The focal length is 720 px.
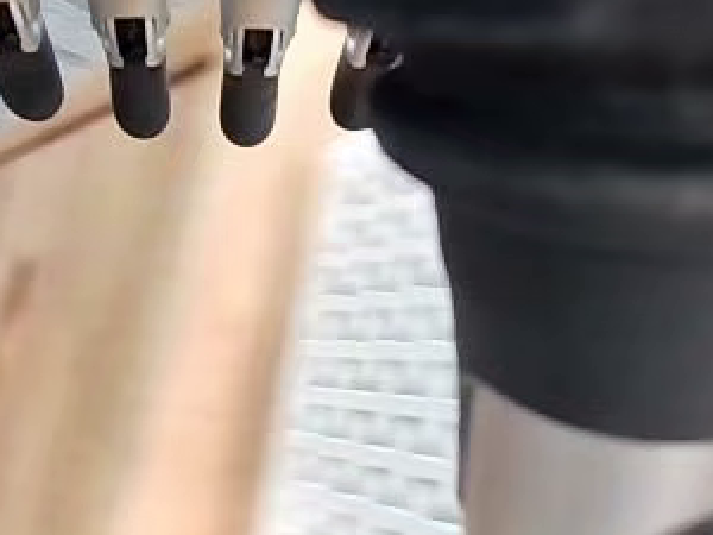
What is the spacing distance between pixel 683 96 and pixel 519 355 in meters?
0.03

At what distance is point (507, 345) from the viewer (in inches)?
2.70

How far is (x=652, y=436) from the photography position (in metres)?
0.07

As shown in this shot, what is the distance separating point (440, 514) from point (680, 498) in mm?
103

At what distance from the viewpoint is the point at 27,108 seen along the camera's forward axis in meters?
0.16

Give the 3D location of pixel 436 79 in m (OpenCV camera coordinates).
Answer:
(0.006, -0.015, 0.059)

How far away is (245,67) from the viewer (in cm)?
16.6

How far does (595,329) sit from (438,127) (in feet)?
0.07

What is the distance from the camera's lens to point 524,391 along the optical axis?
72 mm

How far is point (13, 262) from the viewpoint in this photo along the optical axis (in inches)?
13.11

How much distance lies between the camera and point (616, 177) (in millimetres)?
52

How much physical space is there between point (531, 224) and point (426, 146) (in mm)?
10

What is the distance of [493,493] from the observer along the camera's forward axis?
0.300 feet

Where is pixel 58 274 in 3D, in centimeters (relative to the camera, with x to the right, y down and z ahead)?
(-12.4, 0.3, 28.1)

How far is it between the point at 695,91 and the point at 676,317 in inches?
0.67

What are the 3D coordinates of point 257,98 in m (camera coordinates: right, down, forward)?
(-0.025, -0.042, 0.178)

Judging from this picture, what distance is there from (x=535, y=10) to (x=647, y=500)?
0.05 meters

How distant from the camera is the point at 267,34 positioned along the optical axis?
15.6 cm
